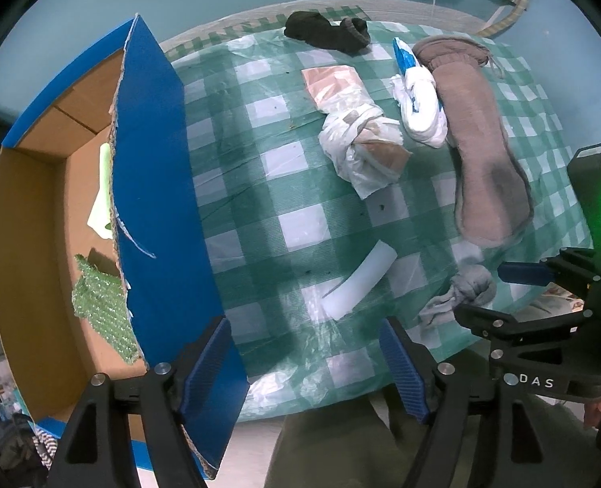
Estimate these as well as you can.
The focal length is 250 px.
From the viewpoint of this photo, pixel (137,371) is 18.0 cm away.
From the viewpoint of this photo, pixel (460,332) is 18.4 cm away.
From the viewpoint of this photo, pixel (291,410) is 17.9 cm away.
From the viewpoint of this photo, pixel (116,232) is 7.8 cm away.
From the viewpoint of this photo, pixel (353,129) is 15.5 cm away.
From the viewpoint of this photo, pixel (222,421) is 11.1 cm away.
